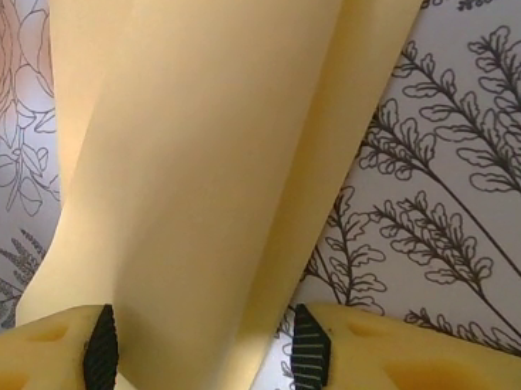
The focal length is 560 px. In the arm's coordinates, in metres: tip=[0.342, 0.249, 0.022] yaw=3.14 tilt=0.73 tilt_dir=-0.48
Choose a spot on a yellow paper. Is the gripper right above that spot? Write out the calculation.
Yellow paper: at (199, 92)
Going straight down, the gripper lands at: (210, 326)
Offset right in the image ≈ 0.000 m
Offset up in the image ≈ 0.040 m
Image right, in the arm's axes = (cos(yaw), sin(yaw)) = (cos(3.14), sin(3.14)) = (-1.000, 0.002)
Image up, in the arm's axes = (-sin(yaw), cos(yaw)) = (-0.002, -1.000)
Move = offset right × image right + offset up × image up = 0.000 × (-1.000, 0.002) + 0.040 × (-0.002, -1.000) = (0.000, -0.040) m
Target = tip + move = (0.342, 0.249) + (0.000, -0.040) = (0.342, 0.209) m
Distance to move = √(0.000² + (-0.040)²) = 0.040 m
Lined up (within 0.02 m)? 0.040 ≥ 0.02, so no
